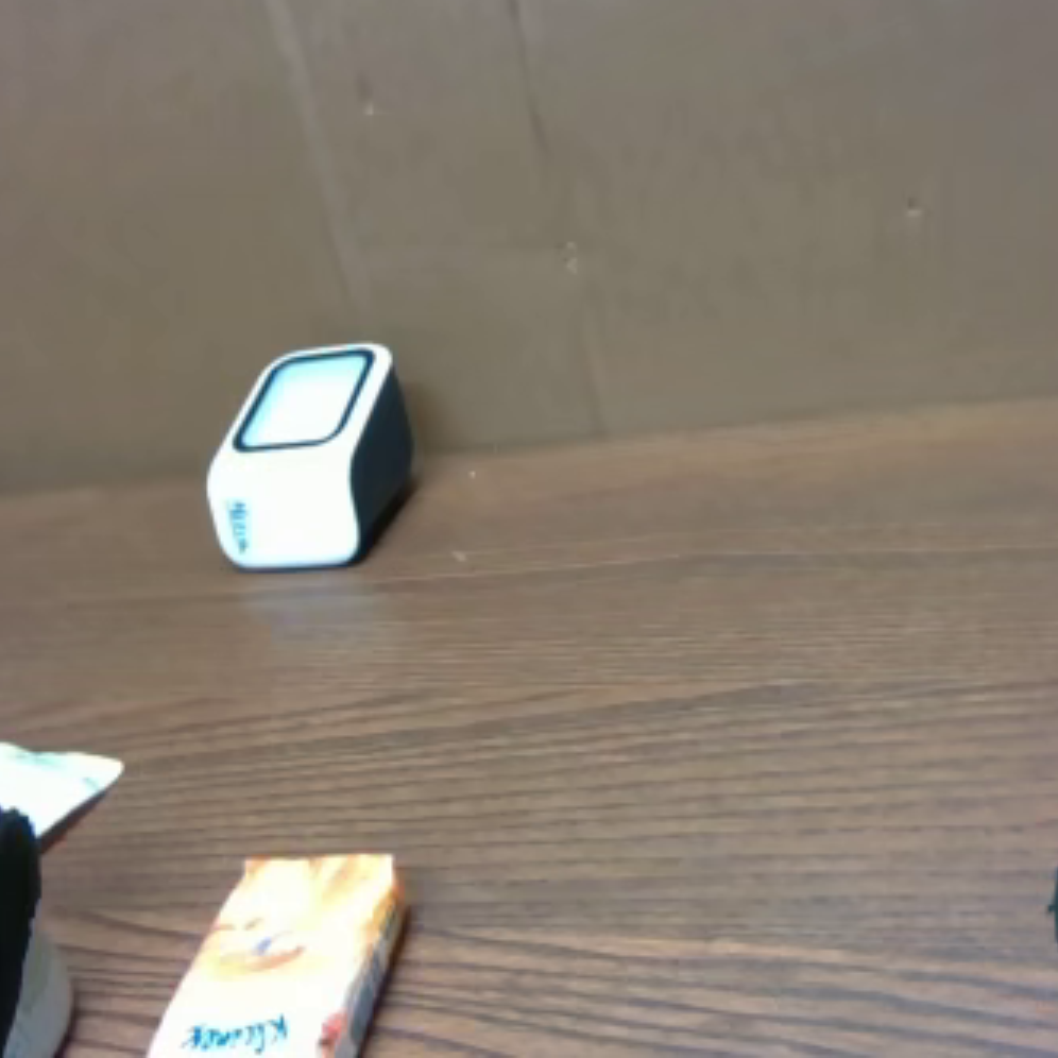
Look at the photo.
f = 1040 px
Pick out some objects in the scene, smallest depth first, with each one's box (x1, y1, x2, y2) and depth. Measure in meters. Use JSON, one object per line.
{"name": "orange snack packet", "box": [150, 854, 405, 1058], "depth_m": 0.297}
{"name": "white cube device", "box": [207, 344, 414, 570], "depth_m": 0.560}

